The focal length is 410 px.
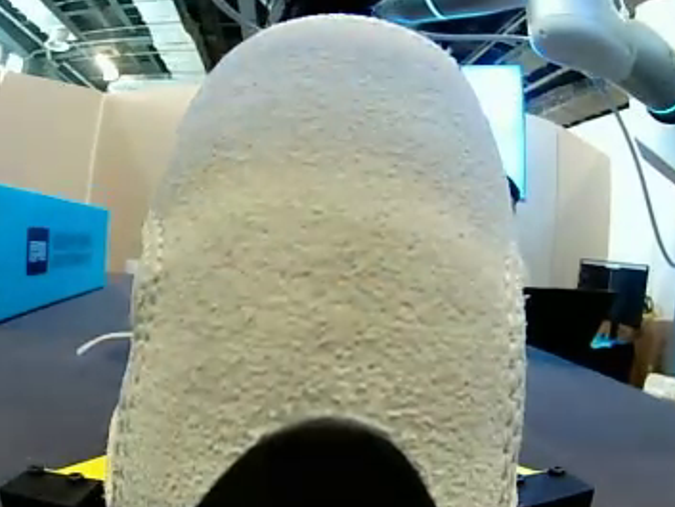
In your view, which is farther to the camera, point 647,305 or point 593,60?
point 647,305

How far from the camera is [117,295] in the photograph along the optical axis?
564 millimetres

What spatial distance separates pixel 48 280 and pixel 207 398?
1.604ft

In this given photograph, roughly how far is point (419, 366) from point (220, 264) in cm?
3.6

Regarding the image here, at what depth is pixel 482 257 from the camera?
69 millimetres

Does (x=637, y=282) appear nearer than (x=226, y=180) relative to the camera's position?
No

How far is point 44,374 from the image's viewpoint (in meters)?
0.209

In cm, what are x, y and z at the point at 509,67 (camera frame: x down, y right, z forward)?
(-90.9, 84.2, 169.1)

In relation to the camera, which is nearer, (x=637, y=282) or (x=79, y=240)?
(x=79, y=240)

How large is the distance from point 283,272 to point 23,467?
0.488 ft

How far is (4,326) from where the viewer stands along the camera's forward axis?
292 millimetres

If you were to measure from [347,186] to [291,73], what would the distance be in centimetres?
2.7

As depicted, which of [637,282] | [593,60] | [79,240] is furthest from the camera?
[637,282]

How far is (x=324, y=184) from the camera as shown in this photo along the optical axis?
6.8cm

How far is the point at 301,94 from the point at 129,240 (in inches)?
102.35

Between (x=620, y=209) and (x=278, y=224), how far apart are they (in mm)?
3473

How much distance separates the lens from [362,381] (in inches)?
2.33

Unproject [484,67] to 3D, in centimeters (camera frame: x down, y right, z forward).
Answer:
(-90.8, 72.4, 173.1)

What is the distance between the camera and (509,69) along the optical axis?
1.690 m

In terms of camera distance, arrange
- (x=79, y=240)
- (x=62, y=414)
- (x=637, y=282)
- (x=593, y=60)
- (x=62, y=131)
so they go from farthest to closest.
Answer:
(x=62, y=131) → (x=637, y=282) → (x=79, y=240) → (x=593, y=60) → (x=62, y=414)

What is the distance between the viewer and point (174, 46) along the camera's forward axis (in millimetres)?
4617

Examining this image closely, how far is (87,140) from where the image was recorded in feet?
7.335

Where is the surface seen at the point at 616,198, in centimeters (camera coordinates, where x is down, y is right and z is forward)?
(-50.6, 226.4, 269.1)
